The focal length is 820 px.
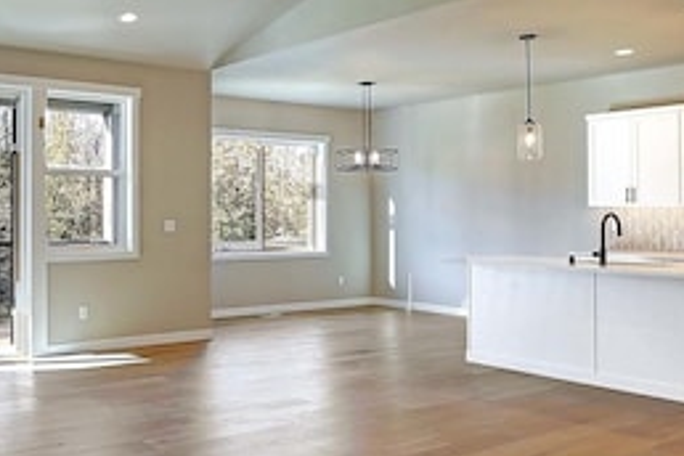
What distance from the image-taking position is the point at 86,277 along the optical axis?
23.1 ft

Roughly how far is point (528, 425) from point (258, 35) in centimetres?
405

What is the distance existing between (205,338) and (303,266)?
2.81 m

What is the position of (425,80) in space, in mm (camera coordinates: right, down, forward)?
(806, -1542, 8898)

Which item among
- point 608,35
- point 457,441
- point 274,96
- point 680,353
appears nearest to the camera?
point 457,441

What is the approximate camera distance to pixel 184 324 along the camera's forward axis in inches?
306

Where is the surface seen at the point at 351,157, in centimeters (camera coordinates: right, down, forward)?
(5, -76, 905)

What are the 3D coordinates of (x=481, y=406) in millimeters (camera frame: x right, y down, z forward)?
(814, 1105, 5347)

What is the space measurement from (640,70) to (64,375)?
20.2 feet

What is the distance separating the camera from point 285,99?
32.7 feet

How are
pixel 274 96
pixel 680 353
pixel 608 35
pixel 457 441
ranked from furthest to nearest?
pixel 274 96, pixel 608 35, pixel 680 353, pixel 457 441

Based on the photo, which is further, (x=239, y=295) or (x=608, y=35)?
(x=239, y=295)

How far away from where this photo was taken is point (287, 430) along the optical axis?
4590mm

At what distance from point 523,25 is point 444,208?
432 cm

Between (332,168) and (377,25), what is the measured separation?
15.5 ft

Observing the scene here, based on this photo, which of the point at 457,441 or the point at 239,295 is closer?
the point at 457,441

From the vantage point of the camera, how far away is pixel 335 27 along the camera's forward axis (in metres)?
6.44

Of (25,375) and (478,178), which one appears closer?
(25,375)

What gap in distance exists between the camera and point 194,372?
619cm

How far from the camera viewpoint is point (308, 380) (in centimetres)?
600

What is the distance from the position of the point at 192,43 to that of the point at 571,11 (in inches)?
120

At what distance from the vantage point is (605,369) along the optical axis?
6136 millimetres

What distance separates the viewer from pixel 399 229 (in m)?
11.0
